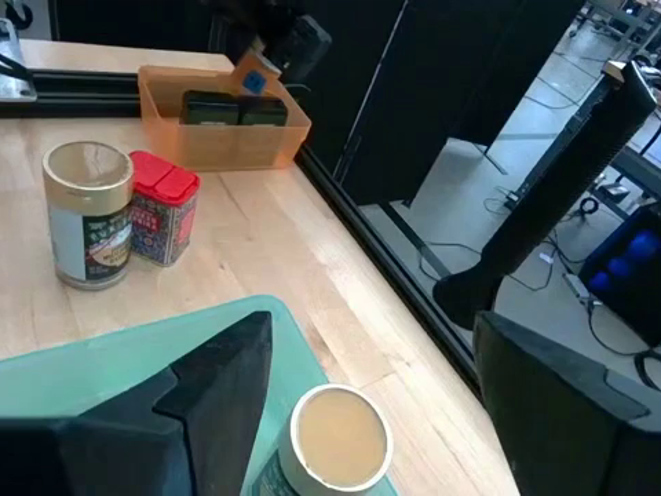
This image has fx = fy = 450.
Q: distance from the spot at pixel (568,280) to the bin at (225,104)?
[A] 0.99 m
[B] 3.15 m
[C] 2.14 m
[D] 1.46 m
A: [C] 2.14 m
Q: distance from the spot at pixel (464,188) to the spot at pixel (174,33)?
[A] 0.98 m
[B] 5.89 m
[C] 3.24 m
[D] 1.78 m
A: [D] 1.78 m
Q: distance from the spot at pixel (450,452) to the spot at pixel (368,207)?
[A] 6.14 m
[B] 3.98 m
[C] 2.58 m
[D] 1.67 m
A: [D] 1.67 m
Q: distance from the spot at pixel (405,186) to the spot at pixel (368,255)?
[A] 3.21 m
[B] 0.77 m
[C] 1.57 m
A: [C] 1.57 m
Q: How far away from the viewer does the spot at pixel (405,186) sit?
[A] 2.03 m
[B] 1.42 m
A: [A] 2.03 m
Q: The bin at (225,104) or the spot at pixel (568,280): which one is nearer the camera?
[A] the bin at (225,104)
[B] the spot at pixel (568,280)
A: [A] the bin at (225,104)
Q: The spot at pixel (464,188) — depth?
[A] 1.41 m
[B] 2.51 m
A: [B] 2.51 m
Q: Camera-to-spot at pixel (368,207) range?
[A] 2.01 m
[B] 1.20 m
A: [A] 2.01 m
